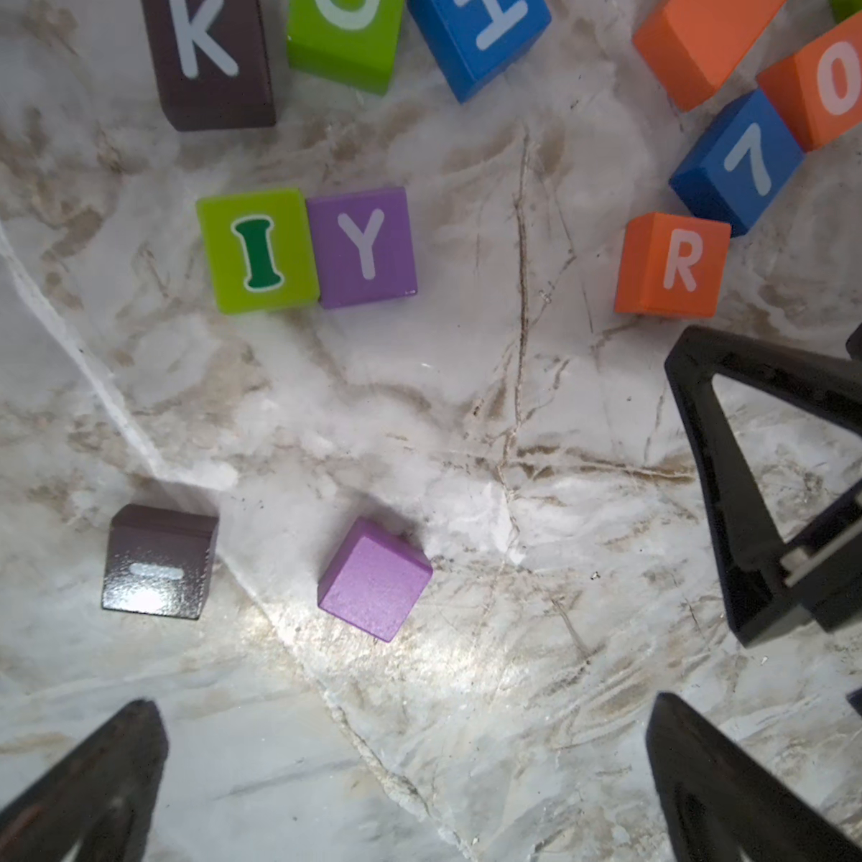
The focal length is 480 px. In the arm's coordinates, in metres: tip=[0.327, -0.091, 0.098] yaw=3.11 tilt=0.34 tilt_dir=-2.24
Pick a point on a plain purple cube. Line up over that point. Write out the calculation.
Plain purple cube: pixel (372, 580)
Going straight down, the gripper lands at: (362, 564)
Gap right in the image ≈ 0.003 m
Gap up in the image ≈ -0.006 m
Image right, in the arm's axes = (cos(yaw), sin(yaw)) = (cos(3.11), sin(3.11)) = (-1.000, 0.032)
Image up, in the arm's axes = (-sin(yaw), cos(yaw)) = (-0.032, -1.000)
Move = gap right × image right + gap up × image up = 0.003 × (-1.000, 0.032) + (-0.006) × (-0.032, -1.000) = (-0.003, 0.006) m
New position = tip + move = (0.327, -0.091) + (-0.003, 0.006) = (0.324, -0.085) m
Distance to move = √((-0.003)² + 0.006²) = 0.007 m
Lined up already (within 0.02 m)? 0.007 < 0.02, so yes
